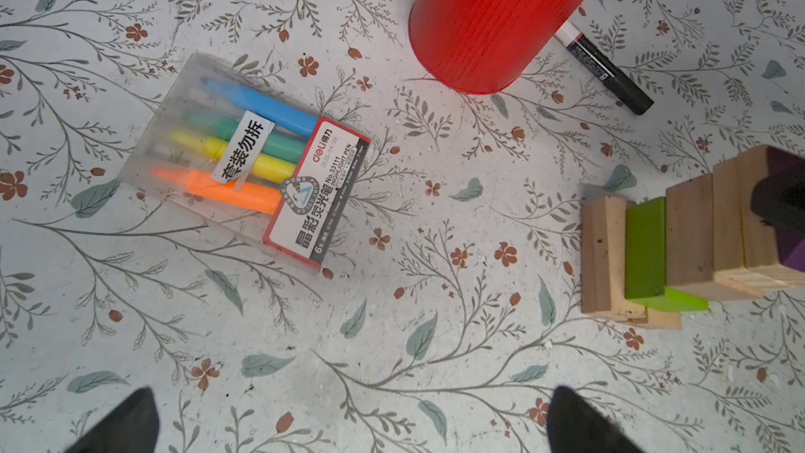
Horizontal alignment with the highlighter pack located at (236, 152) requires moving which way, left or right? Left
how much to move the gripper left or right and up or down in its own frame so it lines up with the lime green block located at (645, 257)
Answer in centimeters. Right: 19 cm; down: 6 cm
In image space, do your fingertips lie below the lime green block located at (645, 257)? Yes
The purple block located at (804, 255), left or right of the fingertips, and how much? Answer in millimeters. Right: 206 mm
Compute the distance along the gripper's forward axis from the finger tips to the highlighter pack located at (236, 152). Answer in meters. 0.18 m
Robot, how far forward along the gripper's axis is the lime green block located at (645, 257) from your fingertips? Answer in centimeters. 14 cm
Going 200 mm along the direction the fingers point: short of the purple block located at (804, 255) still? No
